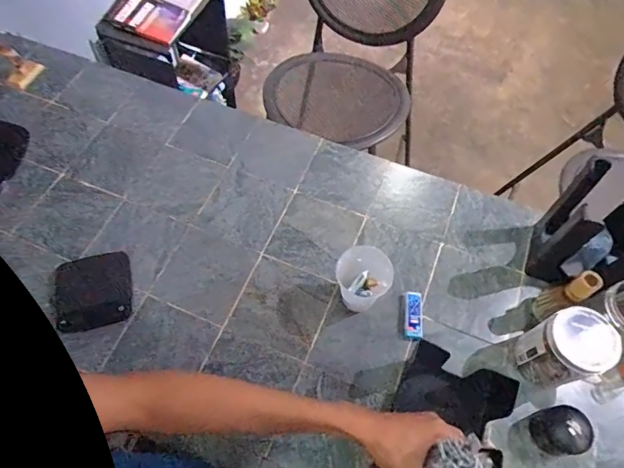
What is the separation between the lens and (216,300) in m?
0.74

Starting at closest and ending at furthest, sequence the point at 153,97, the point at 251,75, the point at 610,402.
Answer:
1. the point at 610,402
2. the point at 153,97
3. the point at 251,75

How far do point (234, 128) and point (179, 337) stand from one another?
456 mm

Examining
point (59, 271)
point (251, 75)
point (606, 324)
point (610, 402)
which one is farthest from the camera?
point (251, 75)

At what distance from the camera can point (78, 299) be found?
737mm

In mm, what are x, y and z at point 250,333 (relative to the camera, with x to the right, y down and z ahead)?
(-102, 166, 715)

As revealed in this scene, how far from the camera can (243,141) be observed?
3.006 ft

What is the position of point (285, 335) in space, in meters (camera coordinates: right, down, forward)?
(-0.045, 0.169, 0.713)

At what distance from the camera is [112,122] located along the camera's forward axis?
934mm

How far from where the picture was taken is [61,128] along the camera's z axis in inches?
36.77

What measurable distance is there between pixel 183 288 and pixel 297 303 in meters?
0.20

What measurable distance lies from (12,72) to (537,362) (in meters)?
1.22

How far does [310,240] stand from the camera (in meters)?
0.80

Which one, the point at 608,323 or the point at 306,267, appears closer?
the point at 608,323

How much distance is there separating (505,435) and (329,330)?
0.31 metres

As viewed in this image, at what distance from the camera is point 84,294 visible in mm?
745

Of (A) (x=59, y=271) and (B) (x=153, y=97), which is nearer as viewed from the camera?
(A) (x=59, y=271)

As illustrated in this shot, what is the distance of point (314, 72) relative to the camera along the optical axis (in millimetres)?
1763

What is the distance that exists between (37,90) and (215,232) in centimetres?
60.6

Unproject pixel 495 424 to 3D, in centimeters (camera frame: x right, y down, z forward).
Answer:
(27.7, 28.8, 64.6)

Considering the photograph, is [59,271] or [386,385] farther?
[59,271]

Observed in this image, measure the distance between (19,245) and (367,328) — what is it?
2.163ft

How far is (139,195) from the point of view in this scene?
0.85 m
